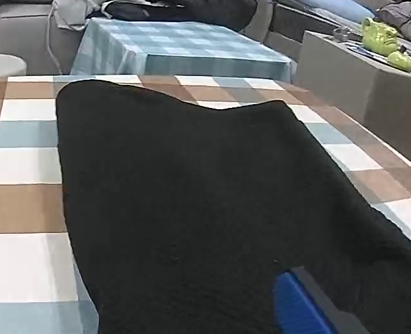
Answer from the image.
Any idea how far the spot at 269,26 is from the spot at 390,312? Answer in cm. 306.9
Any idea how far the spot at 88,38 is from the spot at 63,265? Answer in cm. 156.8
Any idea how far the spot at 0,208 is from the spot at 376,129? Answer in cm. 100.7
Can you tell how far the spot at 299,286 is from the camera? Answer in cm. 10.9
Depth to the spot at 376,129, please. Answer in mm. 1044
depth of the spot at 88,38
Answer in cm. 163.0
